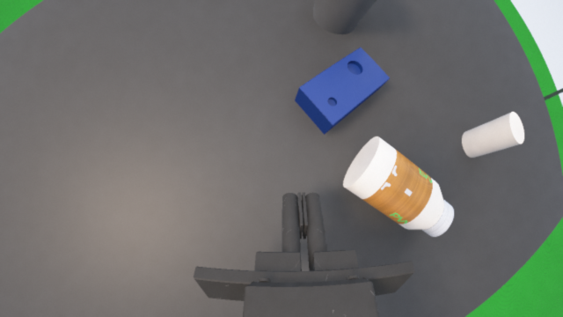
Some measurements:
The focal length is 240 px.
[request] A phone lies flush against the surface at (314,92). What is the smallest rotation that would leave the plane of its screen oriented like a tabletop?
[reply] 0 deg
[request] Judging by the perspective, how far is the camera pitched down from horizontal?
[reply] 78 deg
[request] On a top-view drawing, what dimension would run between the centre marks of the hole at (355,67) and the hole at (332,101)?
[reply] 4 centimeters
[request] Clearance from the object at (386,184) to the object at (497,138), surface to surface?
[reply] 8 centimeters
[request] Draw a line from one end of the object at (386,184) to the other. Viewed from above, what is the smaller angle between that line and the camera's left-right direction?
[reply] 33 deg
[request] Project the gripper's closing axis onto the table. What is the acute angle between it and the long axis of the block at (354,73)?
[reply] 40 deg
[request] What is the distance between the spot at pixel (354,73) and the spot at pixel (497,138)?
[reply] 15 centimeters
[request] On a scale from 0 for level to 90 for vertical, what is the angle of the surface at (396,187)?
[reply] 22 deg
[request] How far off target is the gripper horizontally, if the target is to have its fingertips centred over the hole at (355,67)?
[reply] 11 centimeters
